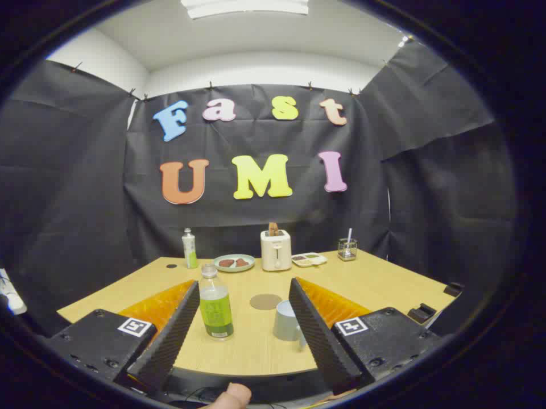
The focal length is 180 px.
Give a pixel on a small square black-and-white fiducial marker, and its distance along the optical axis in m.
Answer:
(136, 326), 0.048 m

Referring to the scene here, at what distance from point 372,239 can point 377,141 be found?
2.673 feet

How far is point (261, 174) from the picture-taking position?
1.065 meters

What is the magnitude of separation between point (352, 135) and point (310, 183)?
0.563 m

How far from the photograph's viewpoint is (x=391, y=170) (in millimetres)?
1058

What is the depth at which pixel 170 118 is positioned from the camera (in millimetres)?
997

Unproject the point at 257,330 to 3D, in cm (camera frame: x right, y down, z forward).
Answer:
(-2.0, 31.9, 31.1)

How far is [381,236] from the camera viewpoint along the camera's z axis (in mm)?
1111

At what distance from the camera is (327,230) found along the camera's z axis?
1.083 m

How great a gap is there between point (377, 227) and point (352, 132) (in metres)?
0.789

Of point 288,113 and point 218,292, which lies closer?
point 218,292

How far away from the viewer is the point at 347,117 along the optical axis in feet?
3.854

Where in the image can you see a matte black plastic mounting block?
[103,343]

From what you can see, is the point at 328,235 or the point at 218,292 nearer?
the point at 218,292

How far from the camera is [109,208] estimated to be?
28.25 inches

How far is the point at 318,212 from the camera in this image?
1.083 m

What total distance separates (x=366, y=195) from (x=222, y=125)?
1086mm

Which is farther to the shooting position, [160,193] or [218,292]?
[160,193]

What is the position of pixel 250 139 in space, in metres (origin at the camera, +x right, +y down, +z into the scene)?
(-0.129, -0.468, 1.074)
